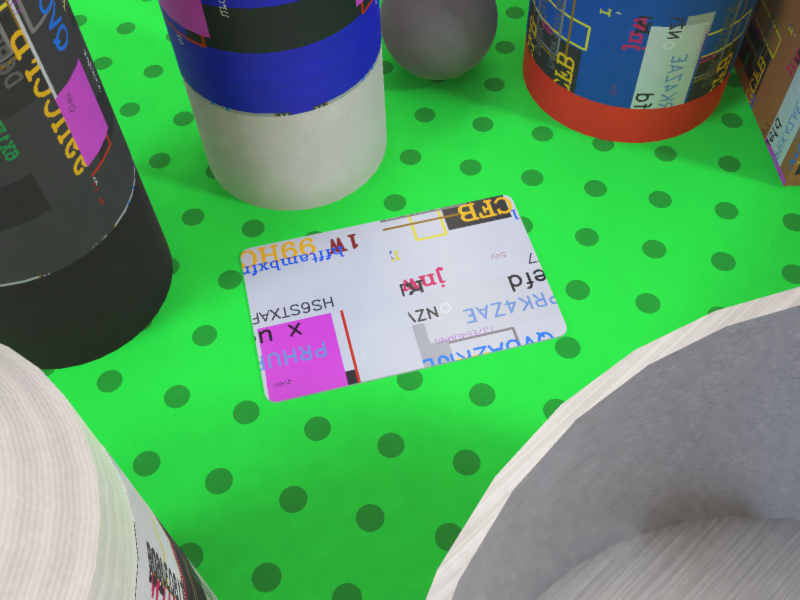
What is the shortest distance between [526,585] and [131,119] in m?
0.207

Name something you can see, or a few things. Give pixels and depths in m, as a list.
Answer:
- card [396, 297]: 0.248 m

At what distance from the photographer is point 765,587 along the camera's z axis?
0.642ft

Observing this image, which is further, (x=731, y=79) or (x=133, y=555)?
(x=731, y=79)

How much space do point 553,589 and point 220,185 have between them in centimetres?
16.0

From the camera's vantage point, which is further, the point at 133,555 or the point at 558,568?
the point at 558,568

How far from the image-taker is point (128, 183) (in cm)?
21.8

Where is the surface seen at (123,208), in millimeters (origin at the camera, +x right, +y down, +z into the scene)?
(-70, -23, 216)

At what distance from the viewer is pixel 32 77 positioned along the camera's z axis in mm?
172

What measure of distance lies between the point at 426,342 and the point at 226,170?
0.083 metres

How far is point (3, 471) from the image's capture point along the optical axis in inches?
3.66

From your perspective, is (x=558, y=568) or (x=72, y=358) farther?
(x=72, y=358)

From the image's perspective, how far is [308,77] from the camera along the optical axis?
0.744ft

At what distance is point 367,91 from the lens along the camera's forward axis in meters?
0.248

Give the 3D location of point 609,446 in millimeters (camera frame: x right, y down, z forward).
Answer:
(35, 25, 144)

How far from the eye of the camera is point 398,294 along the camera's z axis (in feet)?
0.815

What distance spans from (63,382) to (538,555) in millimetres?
142

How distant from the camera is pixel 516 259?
254 millimetres
